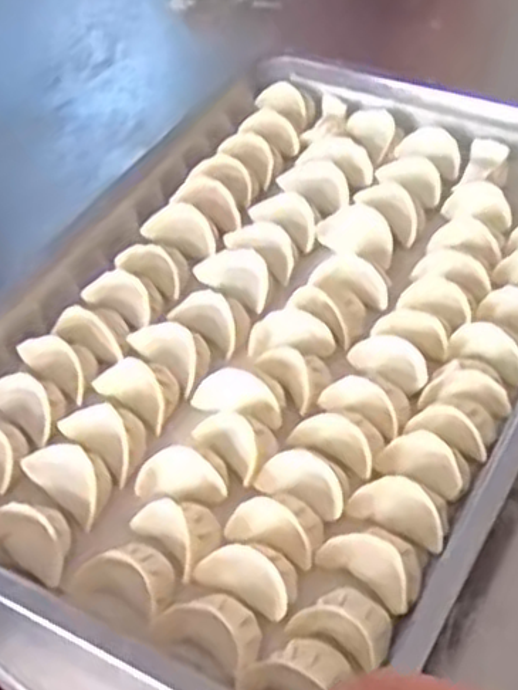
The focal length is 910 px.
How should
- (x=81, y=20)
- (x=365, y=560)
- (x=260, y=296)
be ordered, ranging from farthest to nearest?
(x=81, y=20)
(x=260, y=296)
(x=365, y=560)

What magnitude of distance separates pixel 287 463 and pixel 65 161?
0.415 metres

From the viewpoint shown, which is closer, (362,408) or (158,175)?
(362,408)

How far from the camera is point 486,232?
2.046ft

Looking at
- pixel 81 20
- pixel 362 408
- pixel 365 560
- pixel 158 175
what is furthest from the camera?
pixel 81 20

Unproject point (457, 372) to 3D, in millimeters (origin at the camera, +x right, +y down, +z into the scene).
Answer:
(120, 17, 540)

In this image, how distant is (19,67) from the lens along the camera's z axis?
3.006 ft

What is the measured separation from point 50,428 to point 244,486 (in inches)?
5.30

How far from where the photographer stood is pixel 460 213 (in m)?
0.645

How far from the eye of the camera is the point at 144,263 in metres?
0.655

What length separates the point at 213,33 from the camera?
0.937 m

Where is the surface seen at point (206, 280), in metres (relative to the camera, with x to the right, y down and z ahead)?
(-0.036, -0.045, 0.644)

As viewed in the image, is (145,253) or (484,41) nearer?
(145,253)

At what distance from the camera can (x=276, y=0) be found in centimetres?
94.4

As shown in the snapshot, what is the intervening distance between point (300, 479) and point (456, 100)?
366 mm

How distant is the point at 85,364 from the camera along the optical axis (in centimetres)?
59.2

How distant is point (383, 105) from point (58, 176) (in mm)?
283

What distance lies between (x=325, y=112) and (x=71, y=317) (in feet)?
0.921

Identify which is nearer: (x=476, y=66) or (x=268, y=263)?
(x=268, y=263)

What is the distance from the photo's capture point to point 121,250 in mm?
663

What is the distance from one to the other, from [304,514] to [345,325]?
14.5 cm

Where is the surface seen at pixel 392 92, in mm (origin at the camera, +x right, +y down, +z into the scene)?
(107, -202, 725)

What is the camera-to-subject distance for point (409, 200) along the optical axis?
2.160 ft
